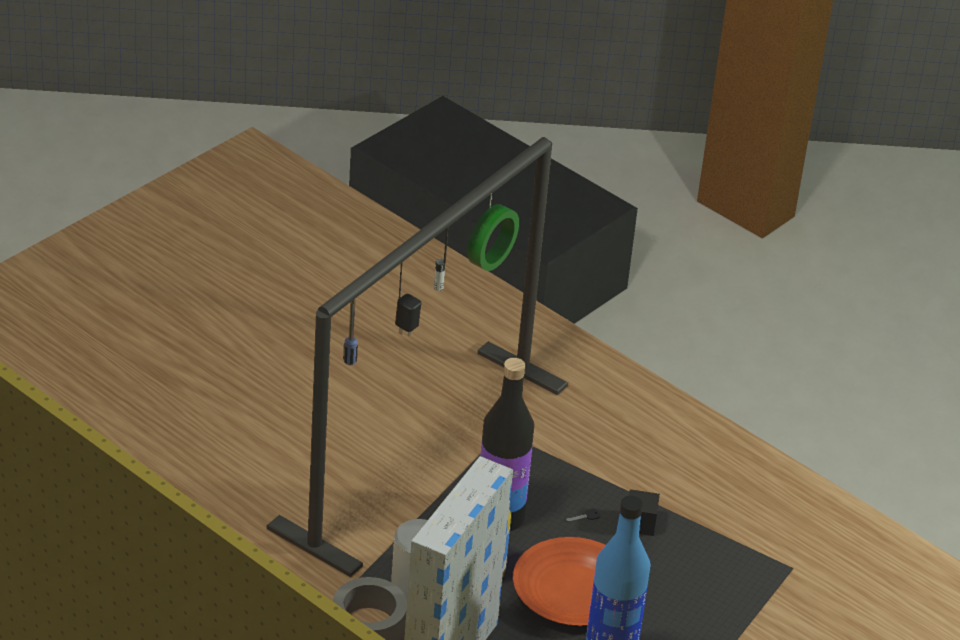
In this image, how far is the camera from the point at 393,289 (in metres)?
4.50

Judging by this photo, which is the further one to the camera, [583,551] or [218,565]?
[583,551]

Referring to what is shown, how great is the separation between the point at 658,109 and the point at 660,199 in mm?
289

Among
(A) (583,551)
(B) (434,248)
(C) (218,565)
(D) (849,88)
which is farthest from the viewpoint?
(D) (849,88)

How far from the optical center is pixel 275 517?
4.05 m

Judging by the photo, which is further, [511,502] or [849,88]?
[849,88]

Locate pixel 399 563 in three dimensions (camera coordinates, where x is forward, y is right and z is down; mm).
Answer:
(3882, -117, 353)

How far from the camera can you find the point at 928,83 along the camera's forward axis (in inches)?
253.97

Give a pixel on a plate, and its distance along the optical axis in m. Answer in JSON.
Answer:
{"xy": [558, 578], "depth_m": 3.980}

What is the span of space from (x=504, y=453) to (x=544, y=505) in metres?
0.19

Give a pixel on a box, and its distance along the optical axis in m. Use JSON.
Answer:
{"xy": [461, 559], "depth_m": 3.641}

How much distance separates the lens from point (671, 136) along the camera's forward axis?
257.36 inches

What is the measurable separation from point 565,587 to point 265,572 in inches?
26.95

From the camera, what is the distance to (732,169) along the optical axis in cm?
620.1

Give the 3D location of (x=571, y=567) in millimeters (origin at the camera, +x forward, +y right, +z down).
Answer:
(4000, 137, 370)

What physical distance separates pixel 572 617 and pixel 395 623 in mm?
270

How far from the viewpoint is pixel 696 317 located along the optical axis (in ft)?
19.68

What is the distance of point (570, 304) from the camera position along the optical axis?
5888 mm

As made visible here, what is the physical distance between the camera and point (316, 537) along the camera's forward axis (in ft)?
13.04
